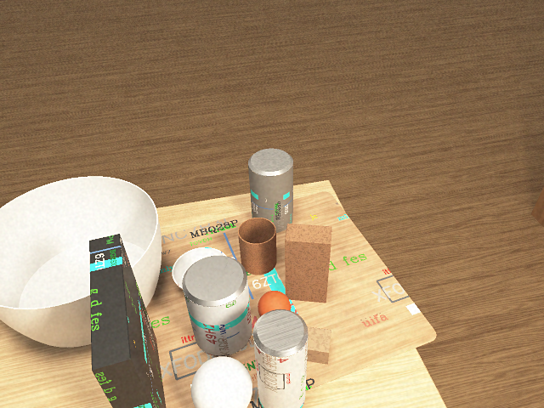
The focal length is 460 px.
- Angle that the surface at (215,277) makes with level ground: 0°
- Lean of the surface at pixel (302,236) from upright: 89°
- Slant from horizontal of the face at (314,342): 0°
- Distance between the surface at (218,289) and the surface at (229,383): 9.8 cm
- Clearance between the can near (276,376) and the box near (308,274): 10.8 cm
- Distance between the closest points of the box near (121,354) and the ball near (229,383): 3.1 cm
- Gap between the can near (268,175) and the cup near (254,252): 3.0 cm
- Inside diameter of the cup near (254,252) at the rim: 5.1 cm
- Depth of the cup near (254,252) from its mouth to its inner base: 6.1 cm
